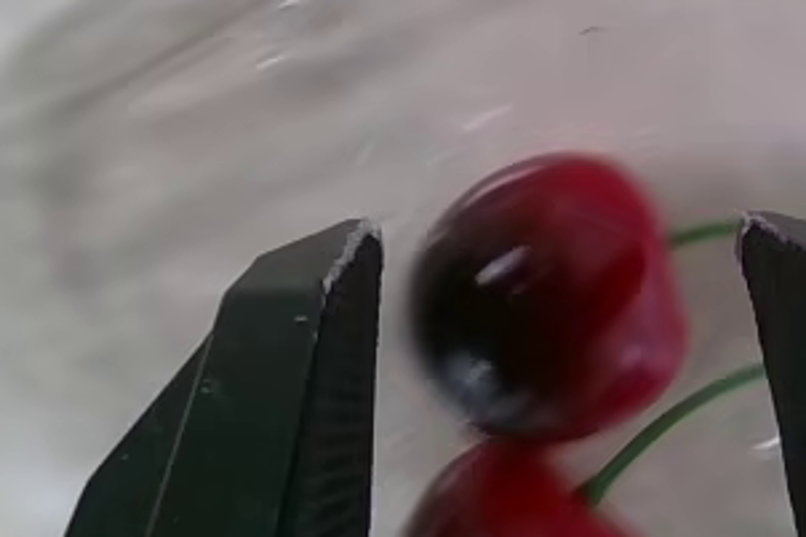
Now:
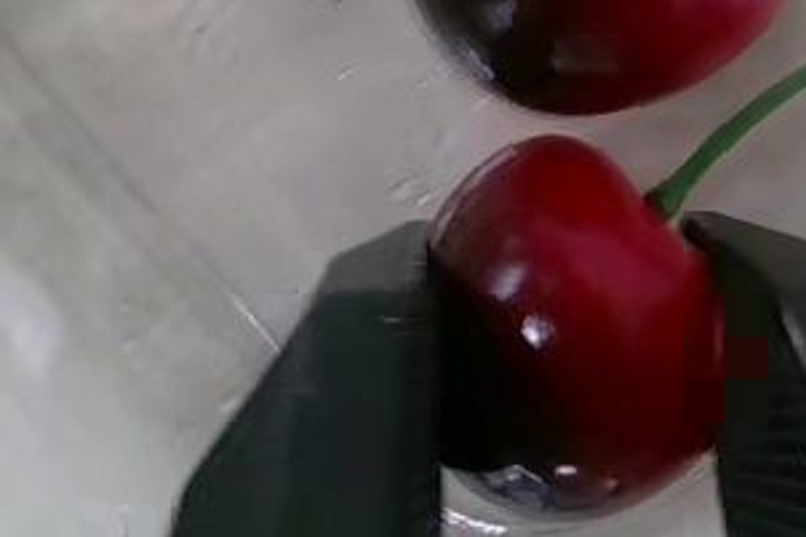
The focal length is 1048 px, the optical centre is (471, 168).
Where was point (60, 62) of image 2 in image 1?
[138, 313]
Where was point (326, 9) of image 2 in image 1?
hidden
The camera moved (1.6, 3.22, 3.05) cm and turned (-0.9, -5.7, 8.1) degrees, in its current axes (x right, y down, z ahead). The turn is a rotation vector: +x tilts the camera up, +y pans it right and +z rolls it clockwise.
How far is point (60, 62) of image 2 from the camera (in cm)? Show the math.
Same point in image 1: (138, 313)
Lens distortion: small
With the camera's turn undone = (138, 313) rotated by (0.9, 5.7, -8.1) degrees = (272, 330)
Disparity in y = 330 - 62 = 268 px
Pixels from centre = 330 - 168 = 162 px
Depth = (focal length × move down - pixels from centre × move ahead) / disparity = (1048 × 3.22 - 162 × 3.05) / 268 = (3374.56 - 494.1) / 268 = 2880.46 / 268 = 10.7 cm
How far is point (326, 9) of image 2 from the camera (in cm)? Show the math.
Same point in image 1: hidden, so can't triangulate
Estimated depth ≈ 10.5 cm
